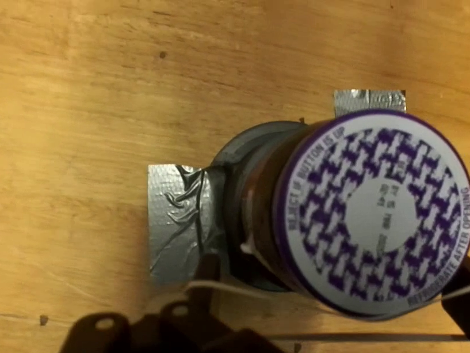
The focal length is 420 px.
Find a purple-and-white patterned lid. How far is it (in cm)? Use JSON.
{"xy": [373, 206], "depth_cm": 13.3}
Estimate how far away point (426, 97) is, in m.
0.280
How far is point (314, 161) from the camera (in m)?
0.128
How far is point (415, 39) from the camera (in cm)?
27.8
